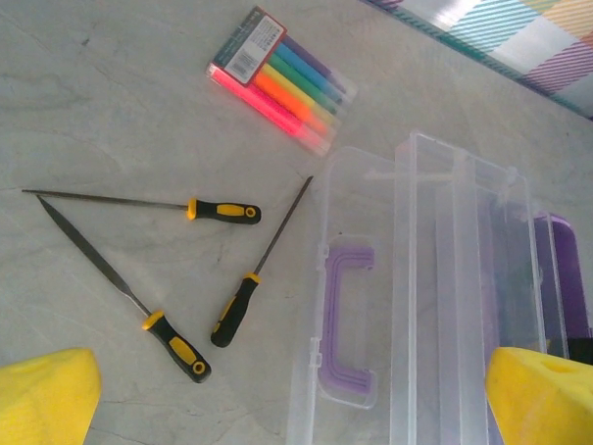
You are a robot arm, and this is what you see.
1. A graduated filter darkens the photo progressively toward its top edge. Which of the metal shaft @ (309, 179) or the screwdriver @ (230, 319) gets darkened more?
the metal shaft
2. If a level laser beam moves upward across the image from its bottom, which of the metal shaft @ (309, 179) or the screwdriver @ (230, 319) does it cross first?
the screwdriver
